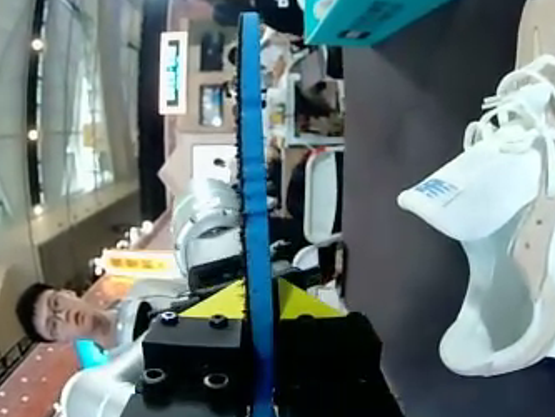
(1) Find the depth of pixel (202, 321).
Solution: 0.089 m
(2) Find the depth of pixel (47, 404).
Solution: 2.391 m
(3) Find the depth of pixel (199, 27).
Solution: 5.610 m
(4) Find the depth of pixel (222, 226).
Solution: 0.325 m
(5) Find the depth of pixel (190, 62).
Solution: 5.819 m
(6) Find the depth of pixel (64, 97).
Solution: 5.397 m
